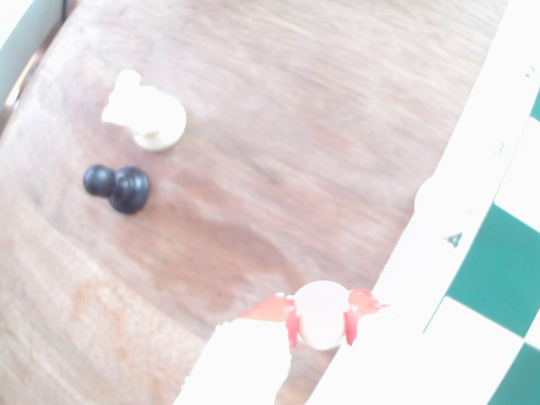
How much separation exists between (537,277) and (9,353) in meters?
0.235

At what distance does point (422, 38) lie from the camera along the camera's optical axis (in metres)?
0.162

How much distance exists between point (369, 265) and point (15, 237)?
16.0 centimetres

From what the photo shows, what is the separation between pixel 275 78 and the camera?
17.1 centimetres

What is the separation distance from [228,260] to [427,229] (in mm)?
71

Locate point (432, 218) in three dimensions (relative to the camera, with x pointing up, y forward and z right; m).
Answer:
(-0.005, 0.144, 0.053)

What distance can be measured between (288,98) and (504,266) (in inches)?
3.94

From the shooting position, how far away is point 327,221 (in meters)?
0.159

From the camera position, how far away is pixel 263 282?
0.527 ft

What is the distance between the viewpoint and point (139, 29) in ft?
0.616

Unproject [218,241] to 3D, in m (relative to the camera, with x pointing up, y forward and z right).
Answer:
(-0.014, 0.166, -0.018)

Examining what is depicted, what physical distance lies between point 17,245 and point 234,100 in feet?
0.402

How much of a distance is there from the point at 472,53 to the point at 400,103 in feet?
0.126

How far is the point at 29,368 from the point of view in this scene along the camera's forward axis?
0.578 ft

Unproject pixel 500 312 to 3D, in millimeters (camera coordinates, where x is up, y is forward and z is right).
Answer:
(-39, 141, 80)

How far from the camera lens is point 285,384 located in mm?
153

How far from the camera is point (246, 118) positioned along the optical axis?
6.71 inches

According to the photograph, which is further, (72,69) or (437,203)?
(72,69)

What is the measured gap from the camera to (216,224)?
167mm

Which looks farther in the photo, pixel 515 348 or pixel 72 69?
pixel 72 69
